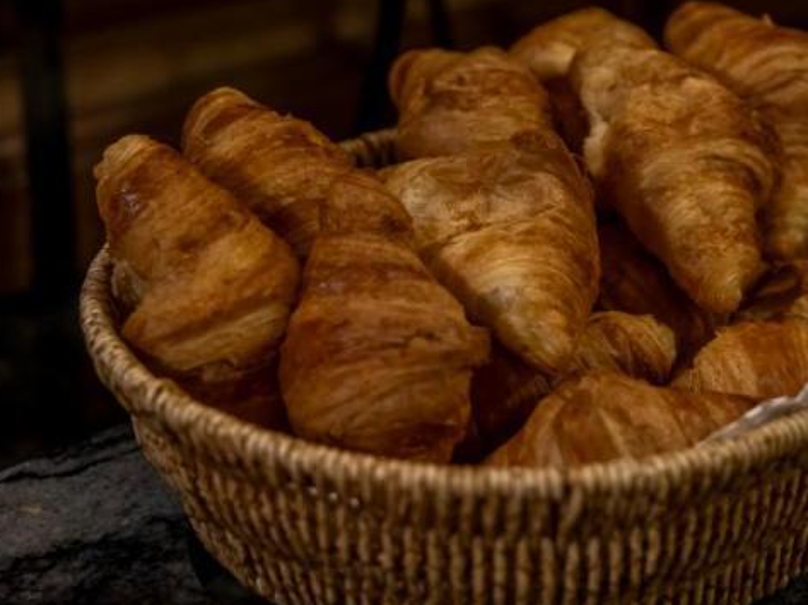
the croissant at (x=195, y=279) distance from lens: 100 cm
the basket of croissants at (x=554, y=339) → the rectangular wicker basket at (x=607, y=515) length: 10 cm
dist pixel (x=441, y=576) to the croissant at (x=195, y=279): 14 cm
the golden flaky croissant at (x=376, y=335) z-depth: 97 cm
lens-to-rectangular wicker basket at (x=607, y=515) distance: 95 cm
